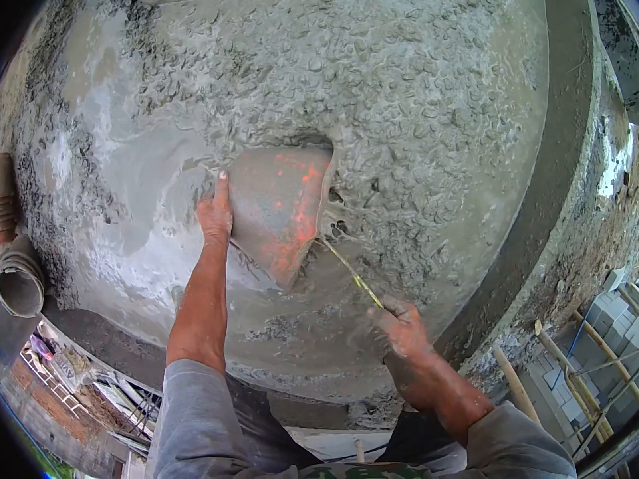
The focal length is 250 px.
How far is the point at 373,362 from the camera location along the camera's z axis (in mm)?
707

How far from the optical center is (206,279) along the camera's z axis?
33.2cm

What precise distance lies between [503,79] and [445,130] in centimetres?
20.9

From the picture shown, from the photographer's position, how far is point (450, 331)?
60.6 centimetres

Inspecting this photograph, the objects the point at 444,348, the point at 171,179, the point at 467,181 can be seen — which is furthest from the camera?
the point at 444,348

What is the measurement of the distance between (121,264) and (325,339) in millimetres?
658

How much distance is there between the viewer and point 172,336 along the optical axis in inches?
9.98

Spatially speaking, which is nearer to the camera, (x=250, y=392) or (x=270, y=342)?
(x=250, y=392)

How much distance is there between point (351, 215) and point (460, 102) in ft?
1.008

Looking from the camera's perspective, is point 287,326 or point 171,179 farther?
point 287,326

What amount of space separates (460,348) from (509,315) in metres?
0.167

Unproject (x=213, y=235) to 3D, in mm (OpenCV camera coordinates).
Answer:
(-176, -7, 383)

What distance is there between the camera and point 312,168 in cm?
40.6

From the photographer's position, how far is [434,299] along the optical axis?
55.5 centimetres

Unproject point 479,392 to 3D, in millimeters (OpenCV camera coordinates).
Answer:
(238, 238, 263)

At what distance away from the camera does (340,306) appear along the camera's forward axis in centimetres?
61.1

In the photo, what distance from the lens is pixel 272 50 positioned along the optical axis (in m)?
0.353

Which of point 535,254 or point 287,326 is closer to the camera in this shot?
point 535,254

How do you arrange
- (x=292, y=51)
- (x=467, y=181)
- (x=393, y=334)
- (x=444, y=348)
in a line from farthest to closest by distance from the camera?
(x=444, y=348), (x=467, y=181), (x=292, y=51), (x=393, y=334)

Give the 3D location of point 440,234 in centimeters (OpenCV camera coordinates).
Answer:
(24.9, -1.1, 46.6)

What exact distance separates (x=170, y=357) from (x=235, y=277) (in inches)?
14.66

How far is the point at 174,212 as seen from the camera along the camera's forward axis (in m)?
0.532

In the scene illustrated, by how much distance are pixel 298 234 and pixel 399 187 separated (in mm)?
198
